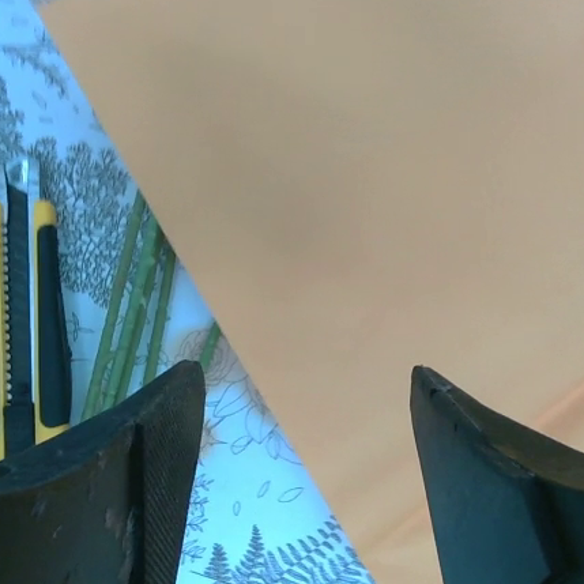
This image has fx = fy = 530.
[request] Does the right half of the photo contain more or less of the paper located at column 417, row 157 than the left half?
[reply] More.
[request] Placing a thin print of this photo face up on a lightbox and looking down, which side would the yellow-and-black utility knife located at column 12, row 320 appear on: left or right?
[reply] Left.
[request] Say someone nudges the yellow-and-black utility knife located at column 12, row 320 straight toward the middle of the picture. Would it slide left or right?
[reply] Right.
